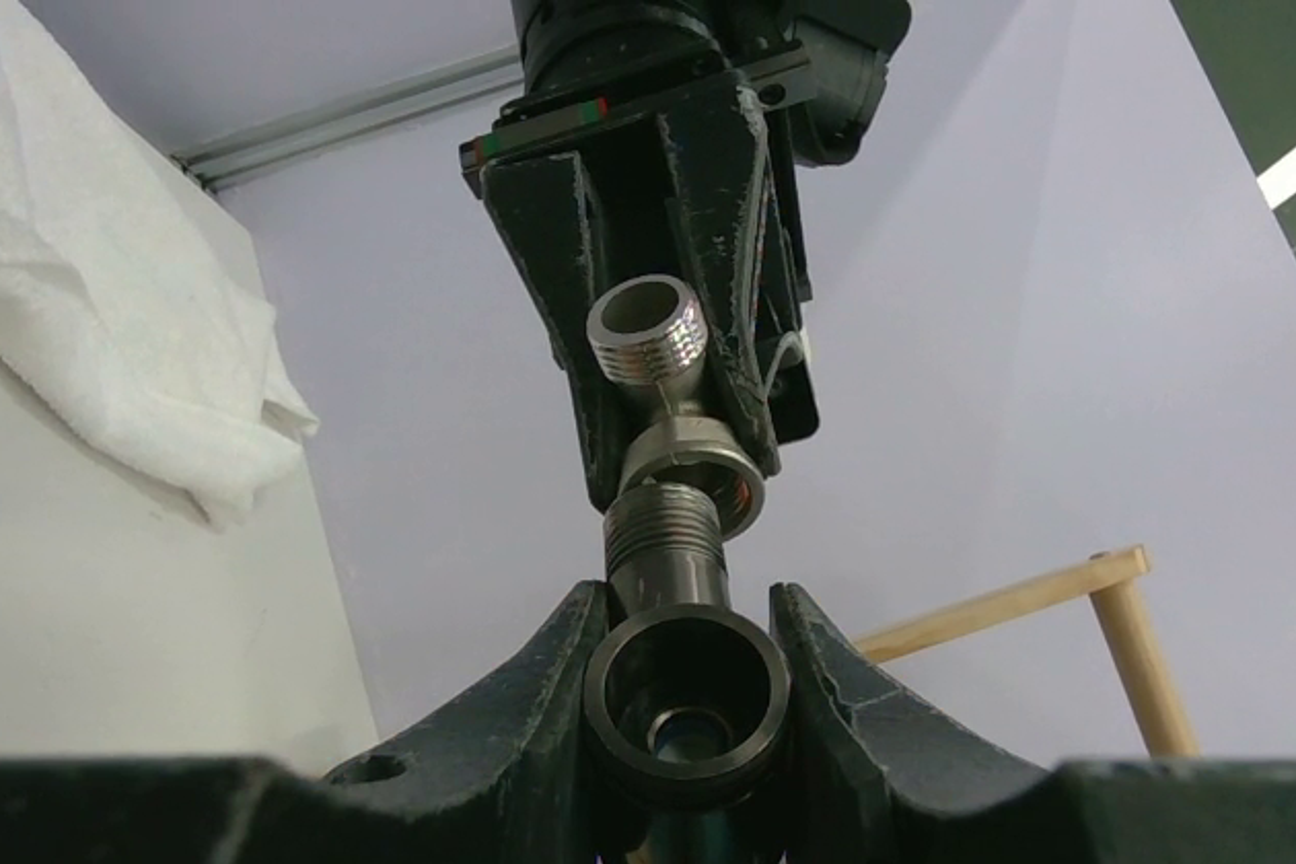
Prompt: teleop here, will the threaded stub located at (x=642, y=324) fit between the pads at 4 centimetres open? Yes or no?
Response: yes

Prompt: How far is the threaded stub located at (x=642, y=324) from where the picture was taken? Round it.
Response: 16 centimetres

